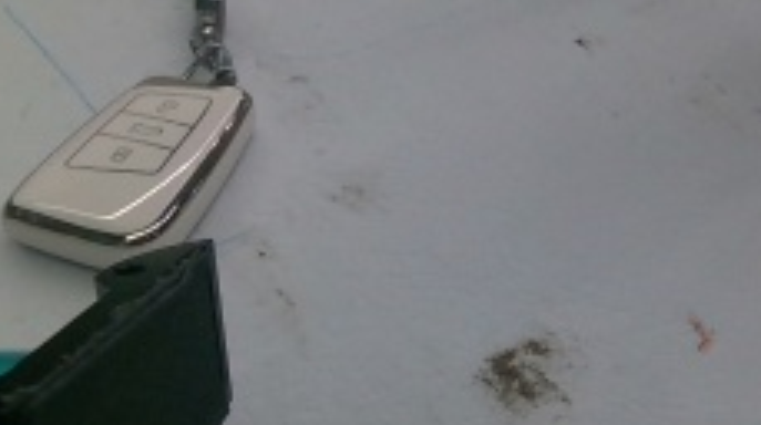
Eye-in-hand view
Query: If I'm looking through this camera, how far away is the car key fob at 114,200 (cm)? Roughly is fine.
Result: 18cm.
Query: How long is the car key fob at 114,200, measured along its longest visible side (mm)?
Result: 66mm.
